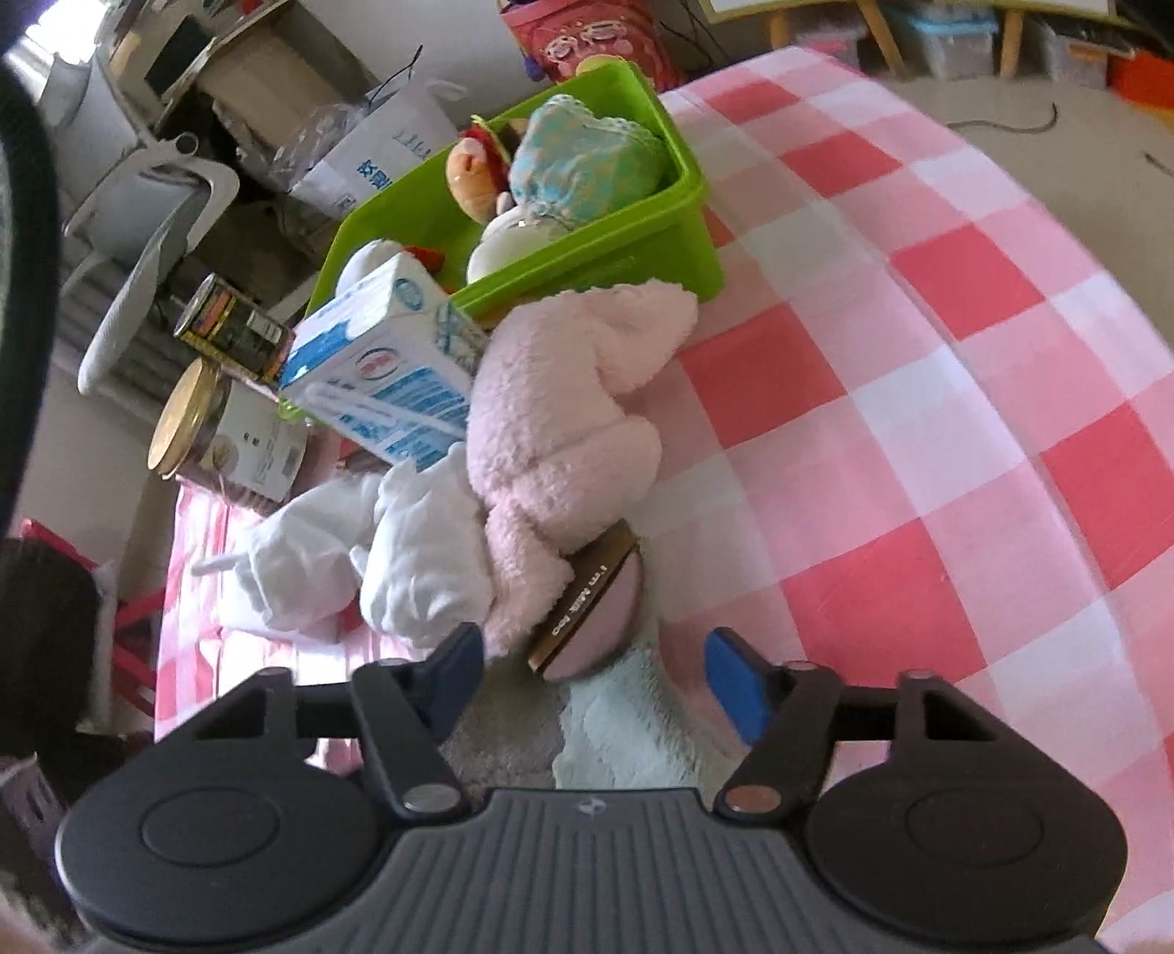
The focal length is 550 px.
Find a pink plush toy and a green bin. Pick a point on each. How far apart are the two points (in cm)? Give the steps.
Pink plush toy: at (557, 410), depth ≈ 17.5 cm
Green bin: at (646, 257), depth ≈ 21.0 cm
Difference in the image plane ≈ 8.0 cm
Depth difference = 21.0 - 17.5 = 3.5 cm
Distance = √(difference in the image plane² + depth difference²) = √(8.0² + 3.5²) = 8.7 cm
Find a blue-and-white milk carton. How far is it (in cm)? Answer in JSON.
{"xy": [388, 374], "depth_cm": 19.3}
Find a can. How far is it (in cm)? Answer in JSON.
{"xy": [231, 326], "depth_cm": 31.5}
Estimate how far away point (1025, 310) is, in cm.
16.1
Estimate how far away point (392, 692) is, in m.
0.084
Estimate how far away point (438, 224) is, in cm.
36.8
